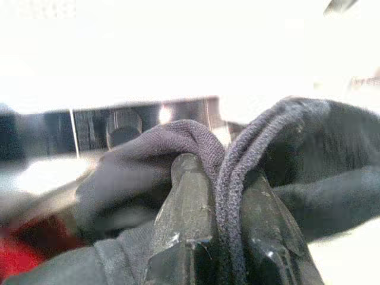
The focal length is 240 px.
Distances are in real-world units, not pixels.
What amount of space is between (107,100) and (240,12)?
0.178 m

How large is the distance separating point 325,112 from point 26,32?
0.207 metres

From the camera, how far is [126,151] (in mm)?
111

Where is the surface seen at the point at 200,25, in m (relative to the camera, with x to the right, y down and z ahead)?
(0.007, -0.120, 0.243)

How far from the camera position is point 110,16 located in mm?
191

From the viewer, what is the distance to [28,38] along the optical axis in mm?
179

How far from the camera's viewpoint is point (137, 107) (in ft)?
1.035

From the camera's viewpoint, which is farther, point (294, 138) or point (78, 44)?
point (78, 44)

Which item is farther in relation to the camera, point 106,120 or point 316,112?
point 106,120

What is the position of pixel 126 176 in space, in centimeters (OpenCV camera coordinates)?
(-3.1, 1.6, 11.1)

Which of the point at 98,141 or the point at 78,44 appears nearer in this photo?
the point at 78,44

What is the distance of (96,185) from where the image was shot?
115 mm

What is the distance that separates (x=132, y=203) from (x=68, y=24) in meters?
0.154

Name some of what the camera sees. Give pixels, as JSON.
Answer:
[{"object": "dark garment", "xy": [284, 148]}]

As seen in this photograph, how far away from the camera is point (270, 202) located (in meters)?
0.061

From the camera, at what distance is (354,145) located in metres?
0.094

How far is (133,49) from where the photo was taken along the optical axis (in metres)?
0.230

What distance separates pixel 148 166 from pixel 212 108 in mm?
307
